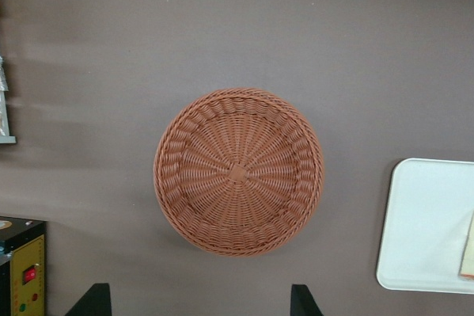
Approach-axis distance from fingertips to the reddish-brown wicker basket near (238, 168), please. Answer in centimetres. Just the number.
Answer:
41.5
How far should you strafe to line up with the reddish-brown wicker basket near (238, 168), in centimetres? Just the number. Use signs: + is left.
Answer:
-3.7
